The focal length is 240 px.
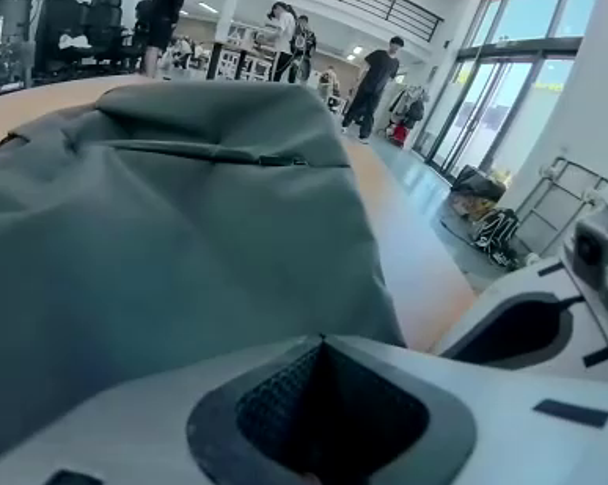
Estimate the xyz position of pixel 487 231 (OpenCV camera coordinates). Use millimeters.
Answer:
(1548, -63, 1679)

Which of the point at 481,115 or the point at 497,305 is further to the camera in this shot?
the point at 481,115

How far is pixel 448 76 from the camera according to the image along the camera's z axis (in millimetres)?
3625

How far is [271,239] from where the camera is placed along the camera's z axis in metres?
0.148

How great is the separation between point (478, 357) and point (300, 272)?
0.383ft

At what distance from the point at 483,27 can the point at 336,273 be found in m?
5.941

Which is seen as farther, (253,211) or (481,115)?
(481,115)

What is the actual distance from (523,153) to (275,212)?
350.5 cm

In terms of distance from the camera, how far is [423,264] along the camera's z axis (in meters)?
0.299

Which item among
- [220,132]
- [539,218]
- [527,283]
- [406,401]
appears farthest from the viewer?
[539,218]

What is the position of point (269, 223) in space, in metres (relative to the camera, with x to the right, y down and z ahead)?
(-0.022, -0.012, 0.151)

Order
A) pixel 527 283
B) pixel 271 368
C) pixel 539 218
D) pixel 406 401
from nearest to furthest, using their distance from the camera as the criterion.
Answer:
pixel 406 401, pixel 271 368, pixel 527 283, pixel 539 218

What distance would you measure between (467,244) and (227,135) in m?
2.086

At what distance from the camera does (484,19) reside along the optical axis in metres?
2.662

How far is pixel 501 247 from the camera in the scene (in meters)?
1.625

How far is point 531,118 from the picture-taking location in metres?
1.991

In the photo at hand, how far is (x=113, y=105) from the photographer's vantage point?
0.174 metres

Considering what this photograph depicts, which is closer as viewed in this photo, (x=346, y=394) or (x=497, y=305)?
(x=346, y=394)

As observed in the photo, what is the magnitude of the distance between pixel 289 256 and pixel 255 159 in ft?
0.271

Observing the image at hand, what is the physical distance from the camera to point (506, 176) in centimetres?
234.6

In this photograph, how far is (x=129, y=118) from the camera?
0.181 metres

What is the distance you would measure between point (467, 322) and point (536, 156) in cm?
258.6

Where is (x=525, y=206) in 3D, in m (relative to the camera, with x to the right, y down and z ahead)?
(1.985, -0.280, 1.613)
